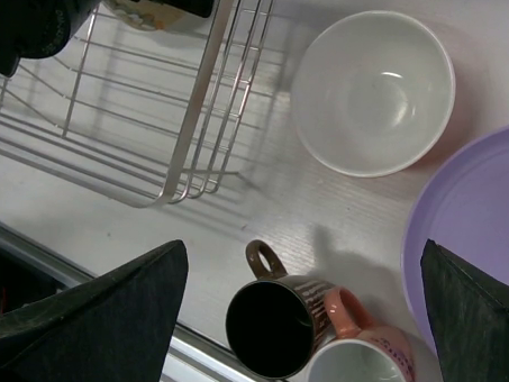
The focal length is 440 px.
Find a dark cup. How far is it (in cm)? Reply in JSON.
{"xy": [278, 320], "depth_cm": 34.5}
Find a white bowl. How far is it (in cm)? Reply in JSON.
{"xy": [374, 84], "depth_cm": 35.9}
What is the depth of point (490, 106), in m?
0.332
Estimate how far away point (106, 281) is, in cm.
10.5
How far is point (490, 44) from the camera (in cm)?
33.3
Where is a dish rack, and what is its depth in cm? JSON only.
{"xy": [133, 115], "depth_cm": 45.3}
